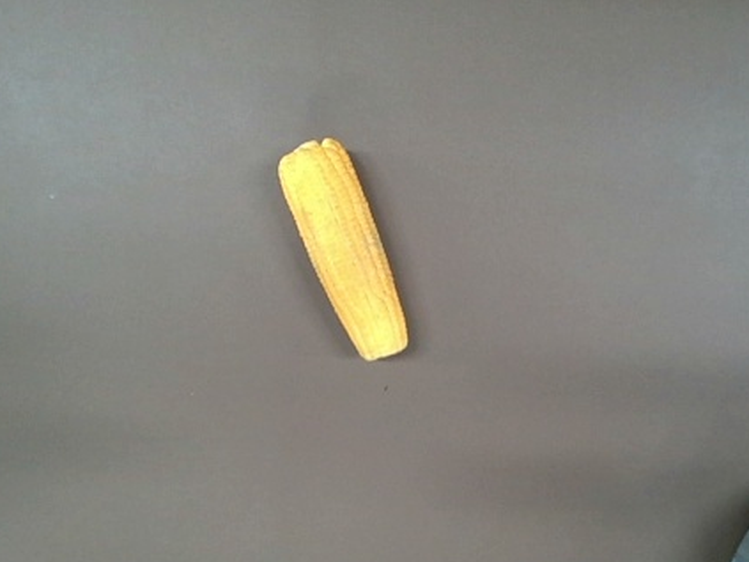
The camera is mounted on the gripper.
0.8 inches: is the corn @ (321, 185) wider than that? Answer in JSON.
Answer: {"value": true}
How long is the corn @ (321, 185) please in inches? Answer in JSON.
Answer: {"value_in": 6.0}
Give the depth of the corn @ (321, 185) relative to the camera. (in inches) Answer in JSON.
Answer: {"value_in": 17.7}
